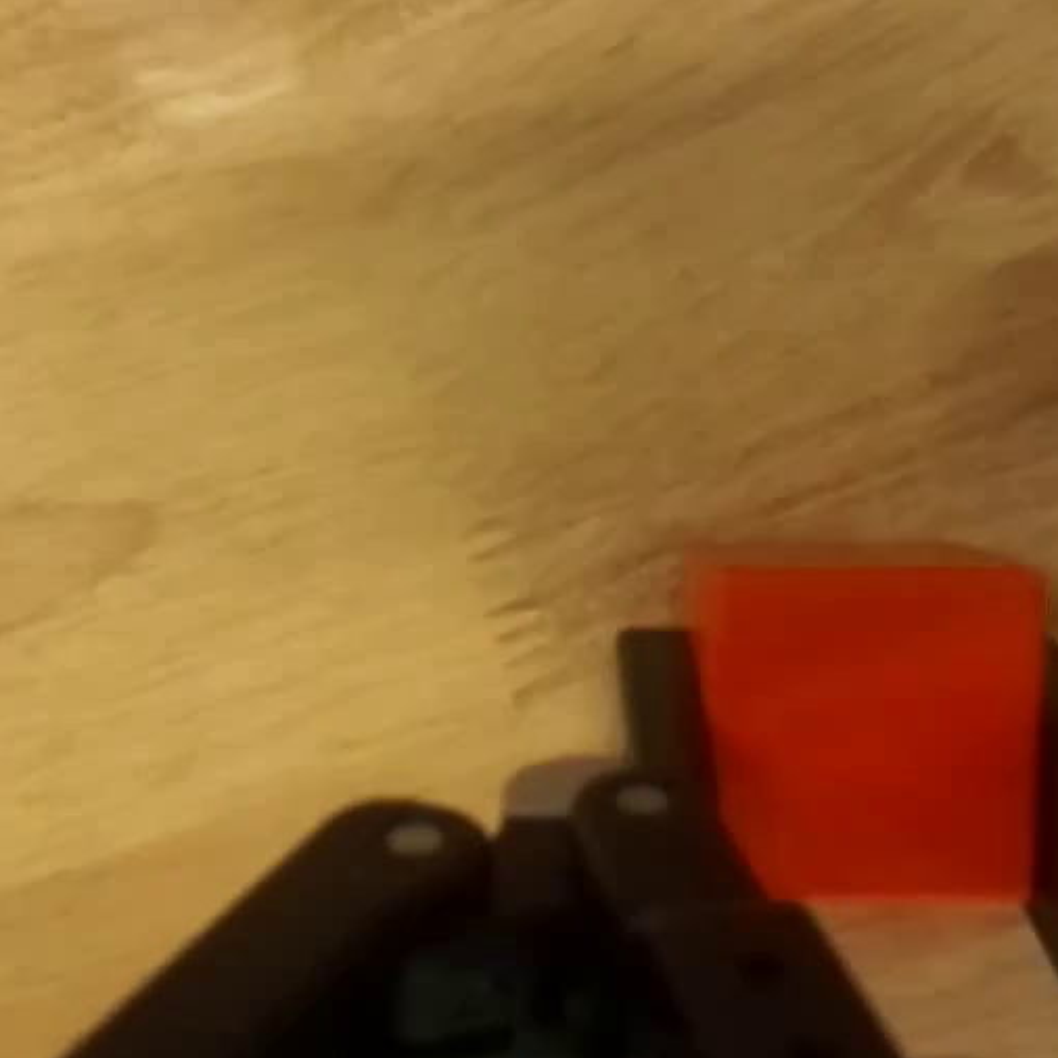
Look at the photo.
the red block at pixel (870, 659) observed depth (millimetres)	147
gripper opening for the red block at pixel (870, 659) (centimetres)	3.1
